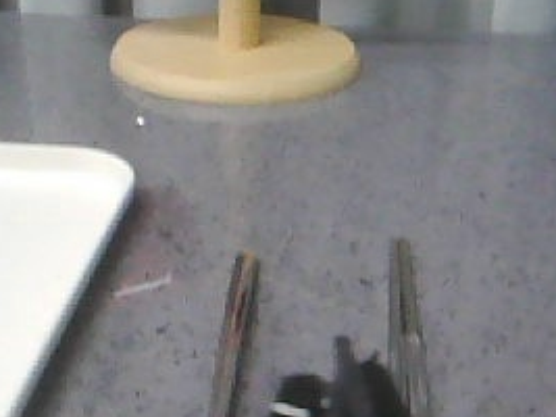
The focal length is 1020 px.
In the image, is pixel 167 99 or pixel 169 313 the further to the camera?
pixel 167 99

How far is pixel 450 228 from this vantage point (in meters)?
0.425

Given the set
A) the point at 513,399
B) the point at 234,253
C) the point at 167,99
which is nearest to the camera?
the point at 513,399

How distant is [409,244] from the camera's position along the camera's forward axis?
410mm

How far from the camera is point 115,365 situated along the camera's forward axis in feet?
1.088

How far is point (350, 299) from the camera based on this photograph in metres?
0.371

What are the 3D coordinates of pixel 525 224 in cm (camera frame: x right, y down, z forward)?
(10.5, 0.7, 43.0)

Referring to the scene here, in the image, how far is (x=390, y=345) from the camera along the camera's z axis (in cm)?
34.3

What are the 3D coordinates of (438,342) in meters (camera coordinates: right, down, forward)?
(0.054, 0.045, 0.346)

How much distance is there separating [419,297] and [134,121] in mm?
219

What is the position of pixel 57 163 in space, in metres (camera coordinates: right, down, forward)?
(-0.097, -0.020, 0.456)

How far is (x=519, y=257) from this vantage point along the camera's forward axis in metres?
0.403

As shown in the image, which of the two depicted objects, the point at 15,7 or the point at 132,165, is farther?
the point at 15,7

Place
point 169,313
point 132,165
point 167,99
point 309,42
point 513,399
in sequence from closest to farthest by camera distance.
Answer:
point 513,399
point 169,313
point 132,165
point 167,99
point 309,42

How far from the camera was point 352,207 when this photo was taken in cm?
44.3

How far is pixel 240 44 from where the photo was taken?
61.0 centimetres

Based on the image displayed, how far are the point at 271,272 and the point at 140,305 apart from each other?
0.053 meters

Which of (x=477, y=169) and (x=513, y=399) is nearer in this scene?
(x=513, y=399)

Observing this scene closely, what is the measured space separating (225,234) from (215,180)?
0.056m

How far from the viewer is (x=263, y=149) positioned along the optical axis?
1.646 feet

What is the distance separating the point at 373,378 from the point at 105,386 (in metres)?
0.223

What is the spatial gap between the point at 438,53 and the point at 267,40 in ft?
0.383
